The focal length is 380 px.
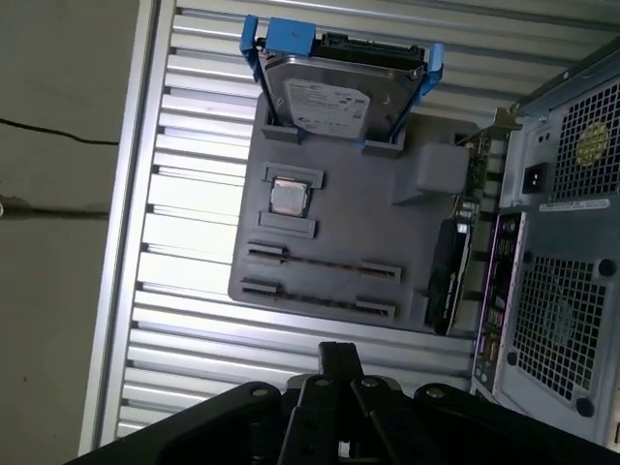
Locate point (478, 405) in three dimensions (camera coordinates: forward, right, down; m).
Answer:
(0.102, 0.045, 0.045)

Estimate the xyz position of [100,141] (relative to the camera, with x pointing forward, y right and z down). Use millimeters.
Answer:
(1155, -639, -288)

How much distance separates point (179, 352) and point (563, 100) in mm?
412

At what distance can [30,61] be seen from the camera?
1199mm

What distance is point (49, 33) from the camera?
3.926 feet

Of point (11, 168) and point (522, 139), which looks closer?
point (522, 139)

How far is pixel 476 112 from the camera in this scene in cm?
37.1

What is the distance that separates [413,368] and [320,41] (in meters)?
0.30

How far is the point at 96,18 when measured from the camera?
118.9 centimetres

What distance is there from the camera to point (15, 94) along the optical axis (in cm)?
120.1

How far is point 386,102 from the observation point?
0.26 m

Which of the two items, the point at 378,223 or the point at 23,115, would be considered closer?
the point at 378,223

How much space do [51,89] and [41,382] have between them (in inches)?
36.62

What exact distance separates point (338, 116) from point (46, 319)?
1.29m

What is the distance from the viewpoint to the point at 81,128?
118.6 cm

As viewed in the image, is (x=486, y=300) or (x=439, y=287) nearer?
(x=439, y=287)

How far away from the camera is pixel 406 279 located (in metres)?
0.37
